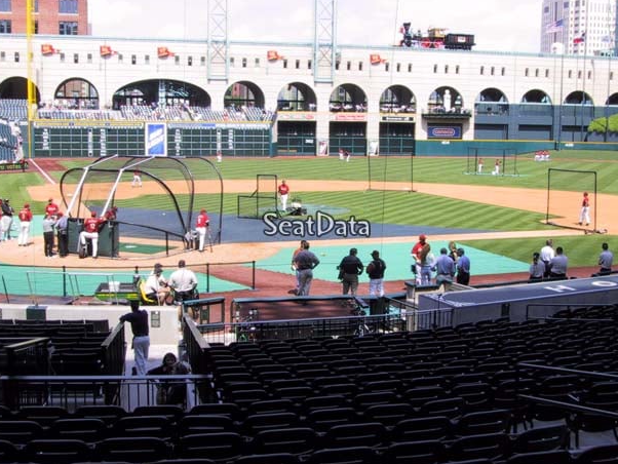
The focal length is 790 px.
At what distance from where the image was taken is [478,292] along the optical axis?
66.3 feet

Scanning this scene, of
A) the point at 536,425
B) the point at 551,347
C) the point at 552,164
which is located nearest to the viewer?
the point at 536,425

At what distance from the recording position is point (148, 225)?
1440 inches

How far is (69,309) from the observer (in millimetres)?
18897

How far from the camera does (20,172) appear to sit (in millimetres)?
64713

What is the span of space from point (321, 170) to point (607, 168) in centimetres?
2726

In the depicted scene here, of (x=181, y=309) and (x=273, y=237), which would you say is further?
(x=273, y=237)

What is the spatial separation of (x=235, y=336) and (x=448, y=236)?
62.5ft

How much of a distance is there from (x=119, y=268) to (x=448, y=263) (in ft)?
38.7

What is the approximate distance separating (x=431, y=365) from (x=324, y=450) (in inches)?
194

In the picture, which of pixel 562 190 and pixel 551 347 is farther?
pixel 562 190

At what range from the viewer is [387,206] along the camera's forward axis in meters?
45.5

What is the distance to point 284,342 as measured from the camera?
46.2 feet

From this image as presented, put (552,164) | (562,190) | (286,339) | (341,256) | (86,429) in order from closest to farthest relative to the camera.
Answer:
(86,429) < (286,339) < (341,256) < (562,190) < (552,164)

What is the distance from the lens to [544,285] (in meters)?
21.2

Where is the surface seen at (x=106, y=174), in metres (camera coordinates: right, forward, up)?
(-8.67, 33.71, 2.48)

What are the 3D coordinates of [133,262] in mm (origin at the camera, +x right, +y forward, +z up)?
(-6471, 29205, -1118)

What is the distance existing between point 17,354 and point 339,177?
54.4 metres

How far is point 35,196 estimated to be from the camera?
159ft

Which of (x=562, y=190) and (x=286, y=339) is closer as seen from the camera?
(x=286, y=339)

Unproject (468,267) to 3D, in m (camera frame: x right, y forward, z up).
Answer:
(4.88, 24.10, -1.08)

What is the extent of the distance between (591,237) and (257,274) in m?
16.9

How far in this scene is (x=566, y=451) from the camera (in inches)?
237
